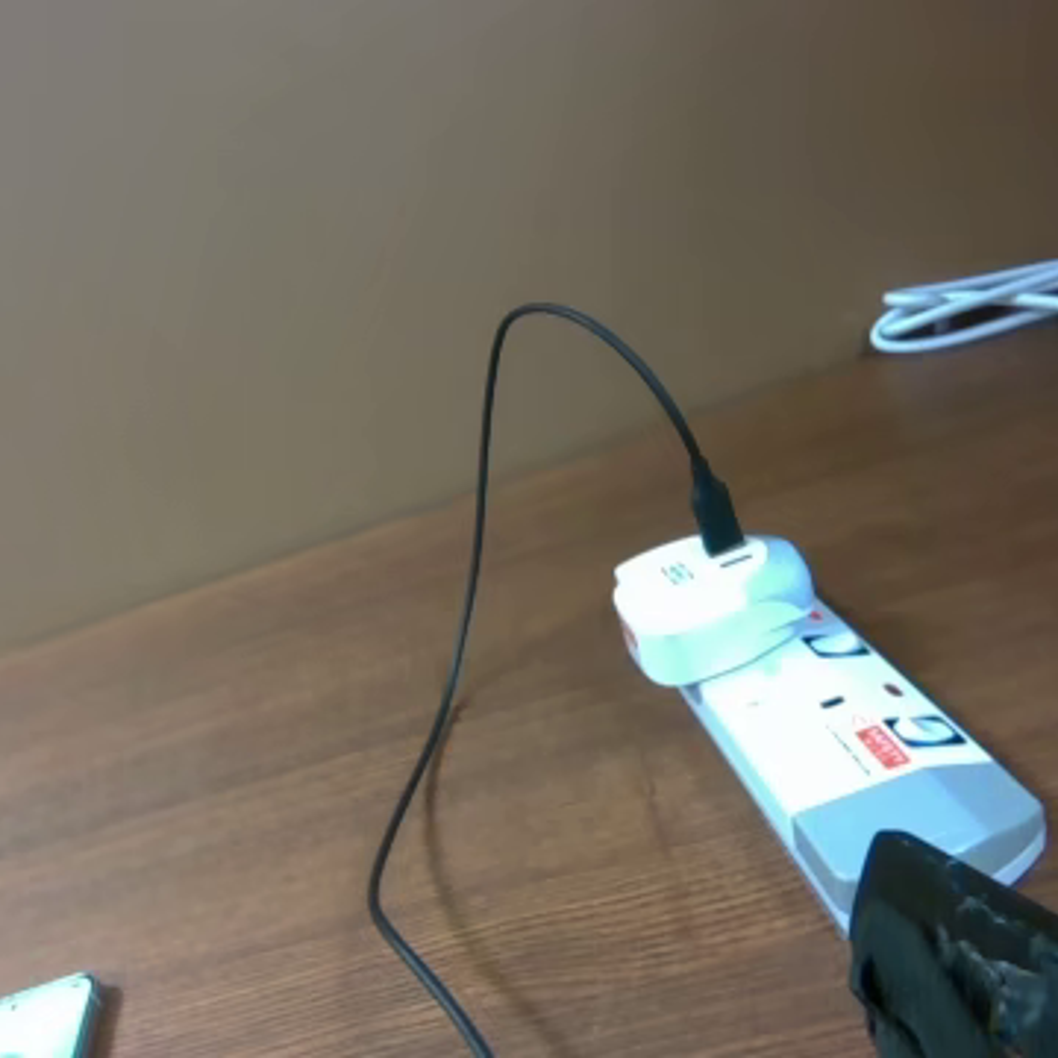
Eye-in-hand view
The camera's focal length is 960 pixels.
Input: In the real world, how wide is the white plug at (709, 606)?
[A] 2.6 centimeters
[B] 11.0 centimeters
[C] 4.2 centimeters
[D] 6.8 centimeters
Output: D
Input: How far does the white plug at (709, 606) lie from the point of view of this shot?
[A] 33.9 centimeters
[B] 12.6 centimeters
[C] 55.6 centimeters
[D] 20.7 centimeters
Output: A
